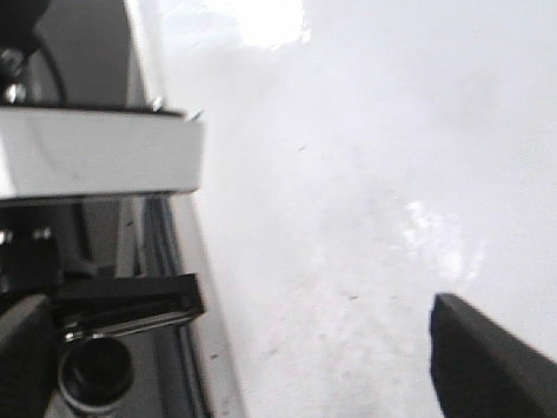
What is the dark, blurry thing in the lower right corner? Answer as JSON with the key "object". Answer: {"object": "gripper finger"}
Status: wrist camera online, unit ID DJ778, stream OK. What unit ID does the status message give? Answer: The unit ID is DJ778.
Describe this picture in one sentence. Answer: A blurry close-up shows a pale, shiny surface filling much of the view, with white and black mechanical-looking parts along the left side and a dark rounded shape at the lower right.
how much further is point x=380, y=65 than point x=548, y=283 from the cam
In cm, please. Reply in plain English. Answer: The depth offset of point x=380, y=65 relative to point x=548, y=283 is 10.5 centimetres.
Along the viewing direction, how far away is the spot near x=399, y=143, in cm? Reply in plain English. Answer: The depth at the spot near x=399, y=143 is 34.1 centimetres.
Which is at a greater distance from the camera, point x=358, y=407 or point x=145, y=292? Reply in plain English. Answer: Ranking point x=358, y=407 and point x=145, y=292 by depth, the farther comes out as point x=358, y=407.
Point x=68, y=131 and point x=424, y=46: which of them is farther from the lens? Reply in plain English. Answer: From the camera's viewpoint, the farther of point x=68, y=131 and point x=424, y=46 is point x=424, y=46.
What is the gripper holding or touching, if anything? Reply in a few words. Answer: Nothing that can be seen
